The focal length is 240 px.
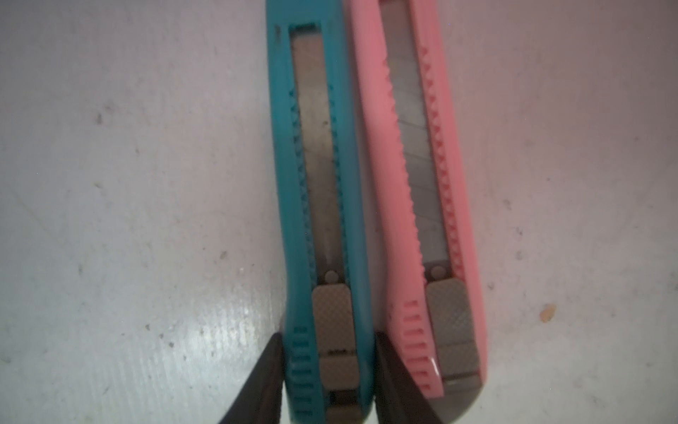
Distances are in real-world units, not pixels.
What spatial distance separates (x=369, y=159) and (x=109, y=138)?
0.09 meters

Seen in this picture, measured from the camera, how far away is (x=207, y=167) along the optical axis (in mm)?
87

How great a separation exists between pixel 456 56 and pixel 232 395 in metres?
0.15

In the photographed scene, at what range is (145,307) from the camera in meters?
0.10

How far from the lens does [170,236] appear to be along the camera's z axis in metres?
0.09

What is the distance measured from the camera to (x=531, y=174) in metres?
0.09

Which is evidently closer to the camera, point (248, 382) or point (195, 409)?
point (248, 382)

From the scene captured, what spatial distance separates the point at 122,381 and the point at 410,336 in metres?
0.12

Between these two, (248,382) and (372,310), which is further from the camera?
(372,310)

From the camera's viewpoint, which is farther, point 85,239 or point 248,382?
point 85,239

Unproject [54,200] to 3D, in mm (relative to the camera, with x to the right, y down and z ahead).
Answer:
(-102, -4, 88)

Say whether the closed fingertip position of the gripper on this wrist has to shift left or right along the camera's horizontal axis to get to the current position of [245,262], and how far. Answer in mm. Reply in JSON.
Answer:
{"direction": "left", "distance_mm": 33}

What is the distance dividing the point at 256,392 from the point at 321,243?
44 mm

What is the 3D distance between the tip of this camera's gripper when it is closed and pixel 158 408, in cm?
7.9

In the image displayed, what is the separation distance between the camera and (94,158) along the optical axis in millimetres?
86

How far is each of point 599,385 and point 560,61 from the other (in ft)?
0.42

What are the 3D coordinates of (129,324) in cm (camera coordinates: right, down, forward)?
(-8.0, 4.3, 9.6)

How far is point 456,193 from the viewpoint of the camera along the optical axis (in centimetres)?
8.3

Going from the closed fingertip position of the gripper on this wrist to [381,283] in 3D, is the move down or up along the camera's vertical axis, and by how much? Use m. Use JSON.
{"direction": "up", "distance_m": 0.024}

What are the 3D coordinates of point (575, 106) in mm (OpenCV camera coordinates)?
(92, -36, 88)

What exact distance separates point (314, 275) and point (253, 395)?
35 mm

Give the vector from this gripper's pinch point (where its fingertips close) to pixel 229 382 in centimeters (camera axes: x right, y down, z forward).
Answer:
(-4.3, 1.7, 0.6)

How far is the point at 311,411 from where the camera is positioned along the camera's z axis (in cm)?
7.9

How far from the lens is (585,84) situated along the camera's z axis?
87 millimetres

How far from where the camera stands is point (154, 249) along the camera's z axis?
91mm
